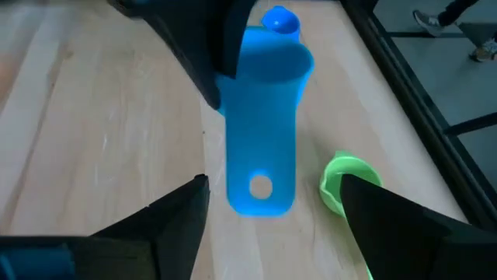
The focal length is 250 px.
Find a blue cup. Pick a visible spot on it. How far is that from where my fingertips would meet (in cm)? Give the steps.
Where the fingertips would meet: at (273, 184), depth ≈ 10.9 cm
Blue cup: at (280, 20), depth ≈ 42.1 cm
Forward = object depth − fingertip depth = 42.1 − 10.9 = 31.2 cm
Right of the fingertips ≈ 4.3 cm
Down from the fingertips ≈ -22.1 cm
Total distance = √(forward² + right² + down²) = √(31.2² + 4.3² + (-22.1)²) = 38.5 cm
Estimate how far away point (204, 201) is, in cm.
9.7
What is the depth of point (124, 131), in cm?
30.8
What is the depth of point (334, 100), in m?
0.38
